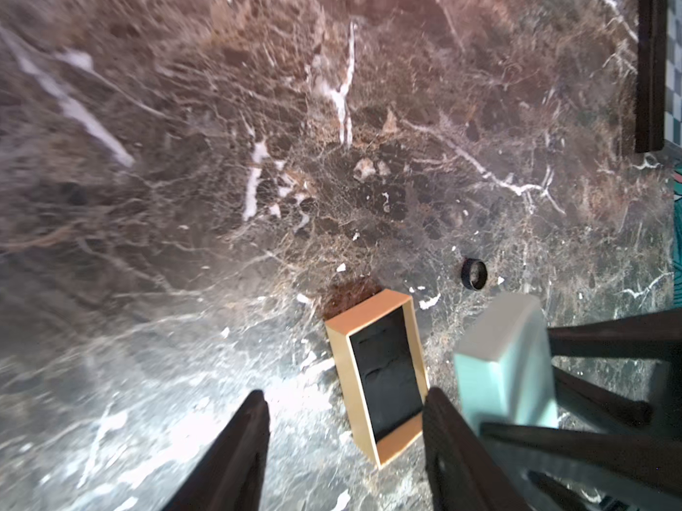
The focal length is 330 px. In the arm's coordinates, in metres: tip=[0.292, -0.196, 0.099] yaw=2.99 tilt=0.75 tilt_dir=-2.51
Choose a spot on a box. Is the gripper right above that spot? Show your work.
Box: at (373, 334)
Spot straight below the gripper: (250, 331)
Error right in the image ≈ 0.067 m
Error up in the image ≈ -0.009 m
Image right, in the arm's axes = (cos(yaw), sin(yaw)) = (cos(2.99), sin(2.99)) = (-0.989, 0.151)
Image up, in the arm's axes = (-sin(yaw), cos(yaw)) = (-0.151, -0.989)
Move = error right × image right + error up × image up = 0.067 × (-0.989, 0.151) + (-0.009) × (-0.151, -0.989) = (-0.065, 0.019) m
New position = tip + move = (0.292, -0.196) + (-0.065, 0.019) = (0.227, -0.177) m
Length of the move = √((-0.065)² + 0.019²) = 0.068 m
Lined up (within 0.02 m)? 0.068 ≥ 0.02, so no
